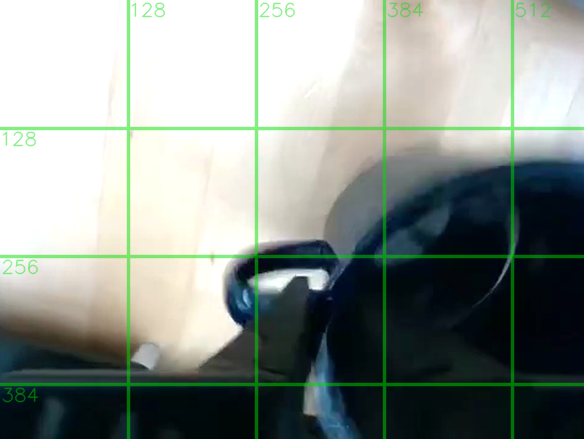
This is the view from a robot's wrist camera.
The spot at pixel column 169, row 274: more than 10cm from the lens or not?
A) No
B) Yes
B

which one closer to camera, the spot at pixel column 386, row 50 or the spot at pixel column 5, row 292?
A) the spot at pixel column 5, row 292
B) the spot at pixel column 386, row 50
B

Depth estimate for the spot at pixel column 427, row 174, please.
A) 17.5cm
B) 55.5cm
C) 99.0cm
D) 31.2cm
A

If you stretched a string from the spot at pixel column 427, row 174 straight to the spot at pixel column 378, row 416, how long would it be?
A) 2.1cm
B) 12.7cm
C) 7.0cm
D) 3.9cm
B

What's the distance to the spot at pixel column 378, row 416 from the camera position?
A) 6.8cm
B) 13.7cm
A

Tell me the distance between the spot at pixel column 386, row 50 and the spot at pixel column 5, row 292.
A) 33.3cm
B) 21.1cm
B

